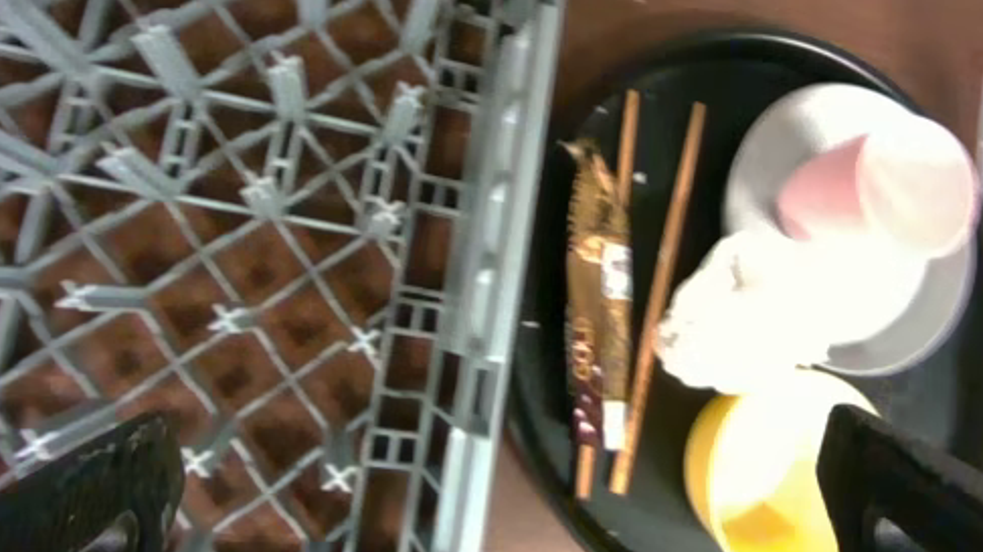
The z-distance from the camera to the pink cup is 13.7 in.
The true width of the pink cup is 2.4 in.
